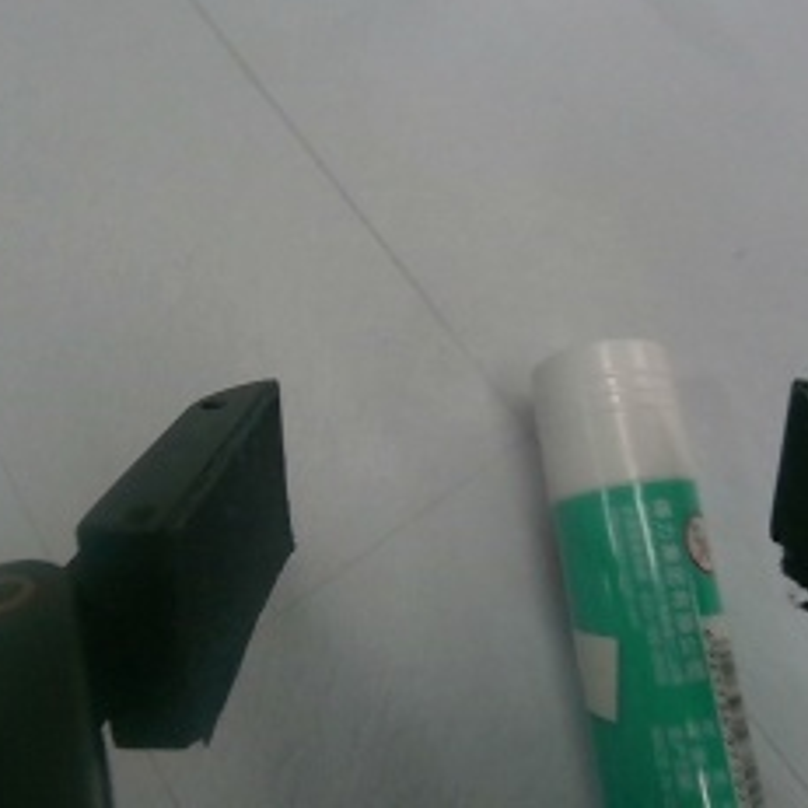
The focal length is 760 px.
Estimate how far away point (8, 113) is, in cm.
18.3
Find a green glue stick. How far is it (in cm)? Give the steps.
Location: (662, 701)
Endpoints: (569, 597), (713, 567)
Size in pixels = √((713 − 569)² + (597 − 567)²) = 147 px
Actual size ≈ 2.3 cm
Depth = focal length × actual size / size in pixels = 760 × 2.3 / 147 = 11.9 cm
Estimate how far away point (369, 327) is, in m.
0.161
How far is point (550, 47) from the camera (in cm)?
18.0
